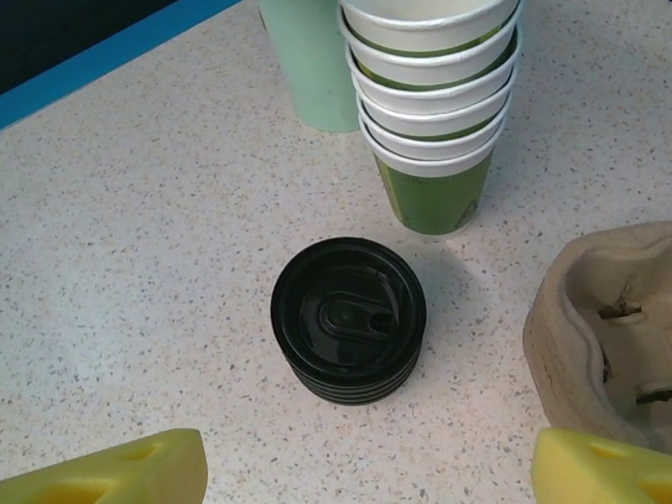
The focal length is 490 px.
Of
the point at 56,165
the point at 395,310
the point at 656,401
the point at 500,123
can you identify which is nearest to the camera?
the point at 656,401

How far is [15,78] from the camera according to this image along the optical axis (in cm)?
57.7

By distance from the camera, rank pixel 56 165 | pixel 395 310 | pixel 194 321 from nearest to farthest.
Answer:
pixel 395 310, pixel 194 321, pixel 56 165

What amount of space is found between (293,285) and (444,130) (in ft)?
0.409

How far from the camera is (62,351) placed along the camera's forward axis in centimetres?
38.3

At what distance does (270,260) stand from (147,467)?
1.038 ft

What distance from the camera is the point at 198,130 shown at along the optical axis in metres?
0.477

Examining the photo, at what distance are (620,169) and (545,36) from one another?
0.538ft

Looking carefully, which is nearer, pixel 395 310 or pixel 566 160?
pixel 395 310

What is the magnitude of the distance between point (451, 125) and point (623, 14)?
33.3cm

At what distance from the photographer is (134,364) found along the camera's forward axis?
0.366 metres

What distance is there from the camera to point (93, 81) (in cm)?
55.9

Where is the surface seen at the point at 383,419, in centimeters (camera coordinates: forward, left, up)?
(31.2, -3.1, -10.9)

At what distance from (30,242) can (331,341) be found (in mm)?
319

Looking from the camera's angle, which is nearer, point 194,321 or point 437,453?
point 437,453

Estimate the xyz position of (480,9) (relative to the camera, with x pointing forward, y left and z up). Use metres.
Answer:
(0.196, -0.058, 0.098)

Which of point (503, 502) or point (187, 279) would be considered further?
point (187, 279)

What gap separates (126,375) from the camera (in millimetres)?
362

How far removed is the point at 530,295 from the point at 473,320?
0.045 metres

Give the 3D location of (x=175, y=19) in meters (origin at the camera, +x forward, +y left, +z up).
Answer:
(0.589, 0.189, 0.274)

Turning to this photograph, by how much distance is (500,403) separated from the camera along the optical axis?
11.91 inches

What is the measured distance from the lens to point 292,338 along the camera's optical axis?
0.286 metres

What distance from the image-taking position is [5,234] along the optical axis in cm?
45.6
